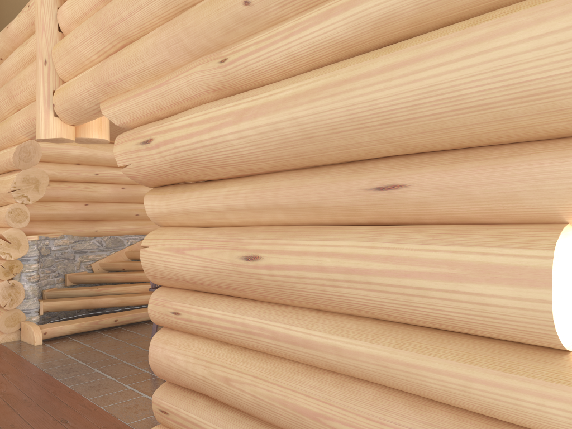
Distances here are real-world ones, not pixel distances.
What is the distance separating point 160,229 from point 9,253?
174 inches

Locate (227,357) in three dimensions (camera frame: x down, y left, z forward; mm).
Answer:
(877, 359, 3045)

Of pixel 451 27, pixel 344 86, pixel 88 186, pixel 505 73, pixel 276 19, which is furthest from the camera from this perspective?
pixel 88 186

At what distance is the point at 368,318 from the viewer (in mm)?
2385

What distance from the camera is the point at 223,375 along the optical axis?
2.99m

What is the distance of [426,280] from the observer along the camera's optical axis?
6.47 feet

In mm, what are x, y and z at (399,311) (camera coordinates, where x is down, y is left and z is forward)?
(415, -487, 2123)

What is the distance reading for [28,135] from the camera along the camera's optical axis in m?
6.22

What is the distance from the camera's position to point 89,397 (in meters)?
4.75

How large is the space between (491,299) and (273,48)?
175cm

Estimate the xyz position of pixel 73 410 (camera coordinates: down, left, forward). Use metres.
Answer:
(1.75, 1.89, 4.41)

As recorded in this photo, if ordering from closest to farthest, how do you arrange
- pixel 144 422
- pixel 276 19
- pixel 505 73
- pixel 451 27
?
pixel 505 73, pixel 451 27, pixel 276 19, pixel 144 422

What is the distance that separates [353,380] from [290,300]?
1.74 ft

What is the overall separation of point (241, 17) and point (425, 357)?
2.14 metres

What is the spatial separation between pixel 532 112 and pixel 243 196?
1729mm

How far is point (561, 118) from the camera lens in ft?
5.60

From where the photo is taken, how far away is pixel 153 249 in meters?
3.62

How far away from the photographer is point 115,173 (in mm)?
9407

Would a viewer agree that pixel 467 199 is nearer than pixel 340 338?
Yes

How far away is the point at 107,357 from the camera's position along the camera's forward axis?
617cm

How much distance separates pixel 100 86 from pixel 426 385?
3.76 metres

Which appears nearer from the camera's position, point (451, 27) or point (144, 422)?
point (451, 27)

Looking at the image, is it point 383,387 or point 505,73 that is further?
point 383,387
